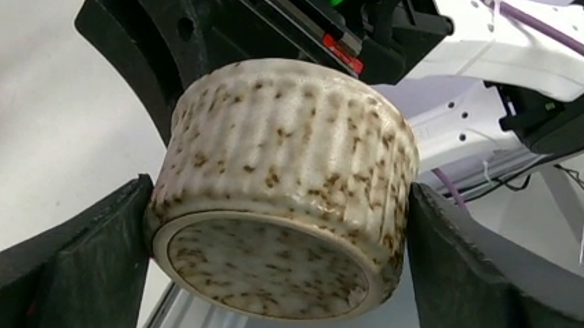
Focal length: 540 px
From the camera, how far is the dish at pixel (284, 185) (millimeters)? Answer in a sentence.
The depth of the dish at pixel (284, 185) is 114 mm.
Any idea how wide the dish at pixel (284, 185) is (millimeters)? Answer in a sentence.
Edge to edge, the dish at pixel (284, 185) spans 60 mm.
